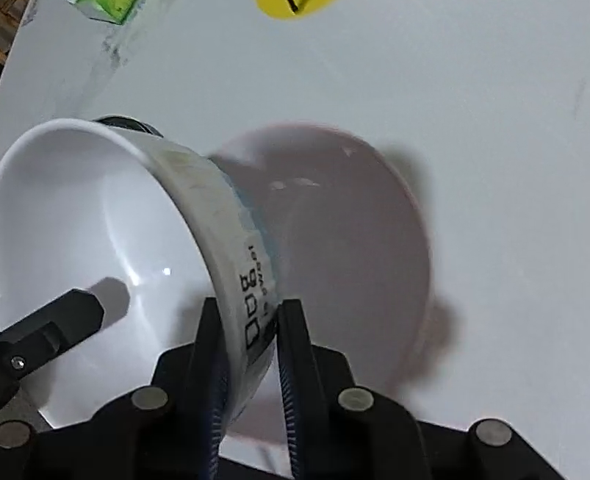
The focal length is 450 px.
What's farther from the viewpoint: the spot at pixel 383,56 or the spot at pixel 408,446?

the spot at pixel 383,56

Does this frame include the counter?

yes

